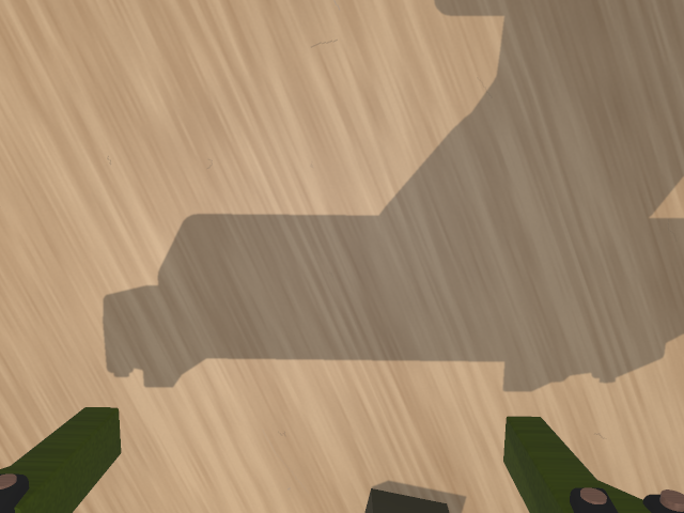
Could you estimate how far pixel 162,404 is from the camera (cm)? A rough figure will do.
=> The depth is 18 cm.
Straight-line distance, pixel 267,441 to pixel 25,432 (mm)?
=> I'd say 80 mm.
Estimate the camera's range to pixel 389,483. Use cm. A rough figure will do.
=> About 18 cm.
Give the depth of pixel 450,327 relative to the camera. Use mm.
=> It's 170 mm away.
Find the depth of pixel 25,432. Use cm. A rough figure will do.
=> It's 18 cm away.
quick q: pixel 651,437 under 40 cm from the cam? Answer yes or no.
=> yes
